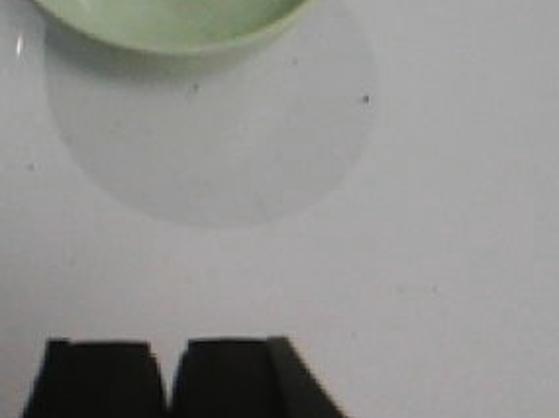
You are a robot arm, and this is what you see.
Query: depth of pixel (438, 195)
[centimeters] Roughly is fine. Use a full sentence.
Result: The distance between the lens and pixel (438, 195) is 39 cm.
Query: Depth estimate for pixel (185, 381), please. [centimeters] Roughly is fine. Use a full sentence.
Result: Pixel (185, 381) sits 11 cm from the camera.
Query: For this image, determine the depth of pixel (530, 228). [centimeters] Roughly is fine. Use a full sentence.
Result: The depth of pixel (530, 228) is 39 cm.
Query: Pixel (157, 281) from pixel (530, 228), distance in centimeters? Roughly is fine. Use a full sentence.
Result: A straight line from pixel (157, 281) to pixel (530, 228) would be 15 cm long.
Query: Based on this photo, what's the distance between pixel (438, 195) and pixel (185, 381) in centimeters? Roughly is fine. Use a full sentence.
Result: distance from pixel (438, 195) to pixel (185, 381) is roughly 29 cm
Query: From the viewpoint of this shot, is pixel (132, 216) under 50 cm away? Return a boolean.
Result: True
